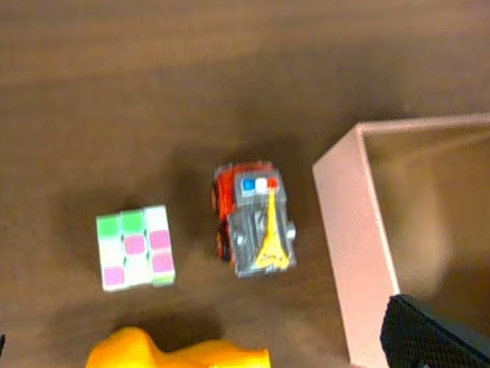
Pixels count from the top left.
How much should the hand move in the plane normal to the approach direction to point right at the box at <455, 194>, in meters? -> right: 0.266, then down: 0.125
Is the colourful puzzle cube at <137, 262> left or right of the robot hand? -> left
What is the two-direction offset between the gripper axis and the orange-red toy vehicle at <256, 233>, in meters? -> right: 0.048, then down: 0.108
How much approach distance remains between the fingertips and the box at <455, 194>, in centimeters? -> 29.0
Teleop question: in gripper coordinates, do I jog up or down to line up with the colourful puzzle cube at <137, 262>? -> down
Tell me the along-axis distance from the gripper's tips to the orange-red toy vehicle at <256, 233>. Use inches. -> 7.7
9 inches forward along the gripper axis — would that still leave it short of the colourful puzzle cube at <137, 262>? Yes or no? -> No
